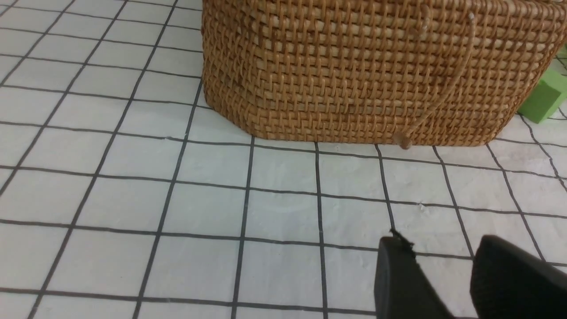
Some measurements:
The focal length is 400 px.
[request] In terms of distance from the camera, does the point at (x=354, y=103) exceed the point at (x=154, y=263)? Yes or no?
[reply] yes
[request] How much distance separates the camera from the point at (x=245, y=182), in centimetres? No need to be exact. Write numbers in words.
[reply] twenty-seven centimetres
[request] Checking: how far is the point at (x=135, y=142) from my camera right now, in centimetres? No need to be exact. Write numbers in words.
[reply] twenty-eight centimetres
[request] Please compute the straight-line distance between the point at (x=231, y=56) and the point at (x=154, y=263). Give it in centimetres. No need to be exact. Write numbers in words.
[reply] fourteen centimetres
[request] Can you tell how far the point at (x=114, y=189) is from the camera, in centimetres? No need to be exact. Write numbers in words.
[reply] twenty-five centimetres
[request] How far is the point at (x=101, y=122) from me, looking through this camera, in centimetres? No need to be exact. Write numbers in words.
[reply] twenty-nine centimetres
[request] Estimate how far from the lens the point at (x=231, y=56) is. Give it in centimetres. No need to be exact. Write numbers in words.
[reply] twenty-seven centimetres
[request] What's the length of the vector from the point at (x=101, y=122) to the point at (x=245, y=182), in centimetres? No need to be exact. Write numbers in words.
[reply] twelve centimetres
